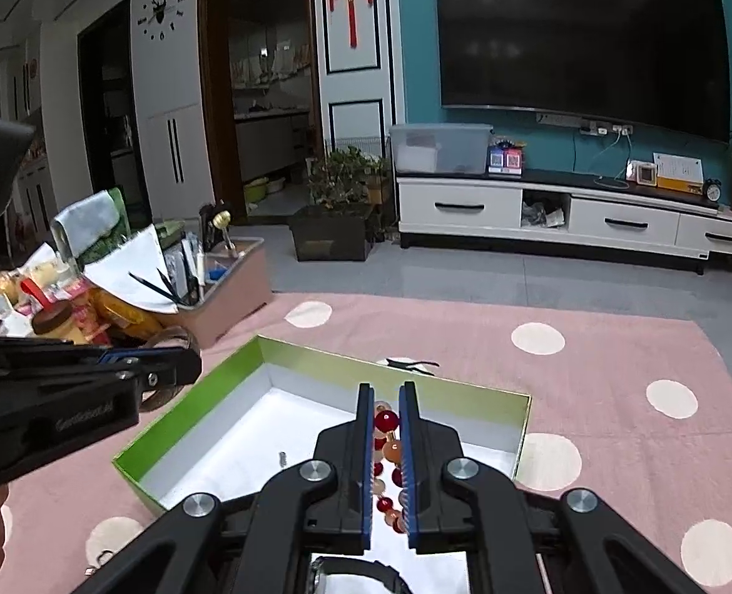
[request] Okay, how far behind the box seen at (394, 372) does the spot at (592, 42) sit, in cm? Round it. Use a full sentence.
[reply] The extra depth of the spot at (592, 42) over the box seen at (394, 372) is 105 centimetres.
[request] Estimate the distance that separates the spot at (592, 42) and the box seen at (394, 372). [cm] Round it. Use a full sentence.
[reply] A string stretched from the spot at (592, 42) to the box seen at (394, 372) would measure 204 centimetres.
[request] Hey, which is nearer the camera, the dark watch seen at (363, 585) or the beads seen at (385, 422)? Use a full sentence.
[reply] Weighing the dark watch seen at (363, 585) against the beads seen at (385, 422) for camera distance, the nearer is the beads.
